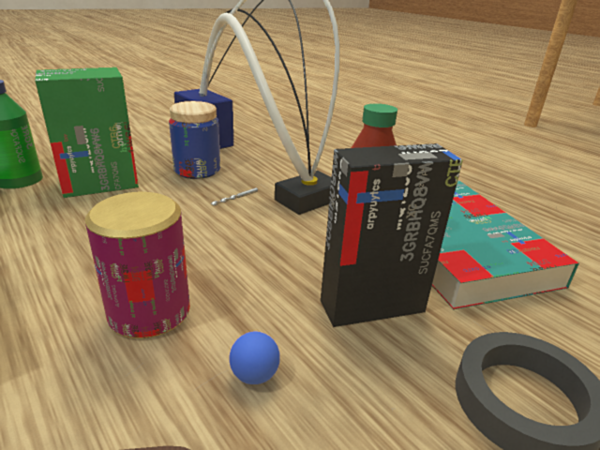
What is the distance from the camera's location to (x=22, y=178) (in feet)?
2.04

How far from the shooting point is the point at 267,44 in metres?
1.91

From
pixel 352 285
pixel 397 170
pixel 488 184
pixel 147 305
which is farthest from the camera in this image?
pixel 488 184

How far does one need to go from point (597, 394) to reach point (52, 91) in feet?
2.08

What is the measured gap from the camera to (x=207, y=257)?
0.50 metres

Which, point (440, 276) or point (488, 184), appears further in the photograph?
point (488, 184)

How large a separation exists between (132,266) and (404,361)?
0.24 meters

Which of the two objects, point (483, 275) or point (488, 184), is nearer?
point (483, 275)

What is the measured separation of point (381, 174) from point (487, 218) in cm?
26.1

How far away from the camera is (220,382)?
1.148ft

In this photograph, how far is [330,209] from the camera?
385 mm

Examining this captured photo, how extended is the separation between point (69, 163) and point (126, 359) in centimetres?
33.4

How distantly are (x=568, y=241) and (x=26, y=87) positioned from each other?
3.958 feet

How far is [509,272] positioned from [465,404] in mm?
163

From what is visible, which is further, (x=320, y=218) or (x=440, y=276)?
(x=320, y=218)

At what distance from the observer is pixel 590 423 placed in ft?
1.00

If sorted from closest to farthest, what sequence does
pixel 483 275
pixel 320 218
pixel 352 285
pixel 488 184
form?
pixel 352 285, pixel 483 275, pixel 320 218, pixel 488 184

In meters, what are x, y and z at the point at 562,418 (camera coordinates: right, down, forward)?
(0.200, 0.147, 0.337)

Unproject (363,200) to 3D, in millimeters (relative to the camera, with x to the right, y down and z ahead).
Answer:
(50, -20, 348)

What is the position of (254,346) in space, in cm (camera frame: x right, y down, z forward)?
(-3.4, 9.1, 33.3)

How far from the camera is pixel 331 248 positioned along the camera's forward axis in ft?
1.29

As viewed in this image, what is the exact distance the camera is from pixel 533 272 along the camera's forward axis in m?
0.45

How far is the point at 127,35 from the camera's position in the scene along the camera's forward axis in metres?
1.95
